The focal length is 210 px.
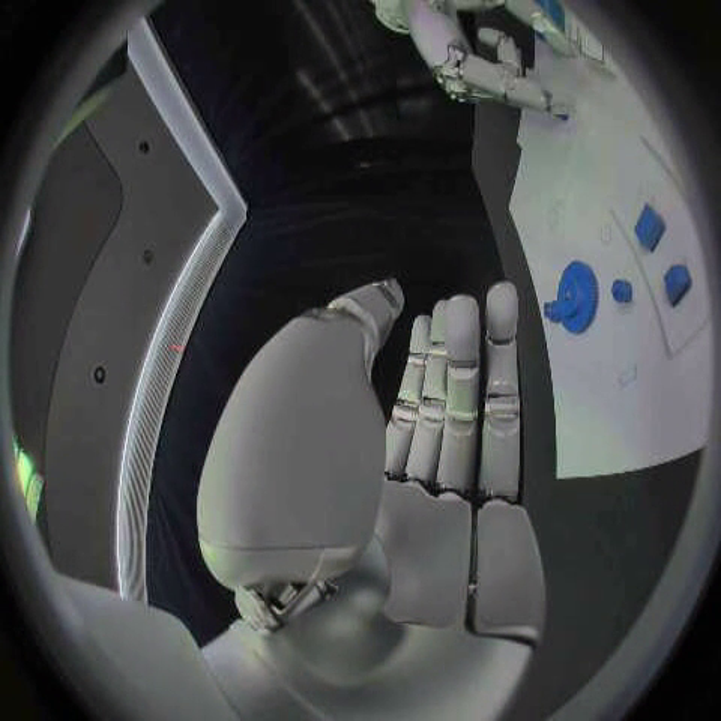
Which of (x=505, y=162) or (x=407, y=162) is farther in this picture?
(x=407, y=162)

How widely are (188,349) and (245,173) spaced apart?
3.777 feet

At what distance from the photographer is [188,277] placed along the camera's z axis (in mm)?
1041

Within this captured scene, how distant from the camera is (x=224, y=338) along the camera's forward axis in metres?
1.018

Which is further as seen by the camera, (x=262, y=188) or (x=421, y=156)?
(x=262, y=188)

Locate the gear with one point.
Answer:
(574, 292)

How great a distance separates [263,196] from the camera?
4.340 feet

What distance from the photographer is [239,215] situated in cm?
130.0

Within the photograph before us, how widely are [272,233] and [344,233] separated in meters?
0.551

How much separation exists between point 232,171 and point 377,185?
125.7cm

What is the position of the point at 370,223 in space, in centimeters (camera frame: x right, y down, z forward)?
(3.4, -56.3, 95.6)

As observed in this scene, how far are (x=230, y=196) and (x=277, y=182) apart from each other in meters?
0.425

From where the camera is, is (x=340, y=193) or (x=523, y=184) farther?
(x=340, y=193)

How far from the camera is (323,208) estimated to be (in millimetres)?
1090

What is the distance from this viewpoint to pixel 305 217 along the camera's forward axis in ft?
3.667

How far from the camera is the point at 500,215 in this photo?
373mm

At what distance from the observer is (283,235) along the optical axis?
1.132 m

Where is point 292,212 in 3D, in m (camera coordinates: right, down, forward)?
(-0.474, -0.787, 1.174)
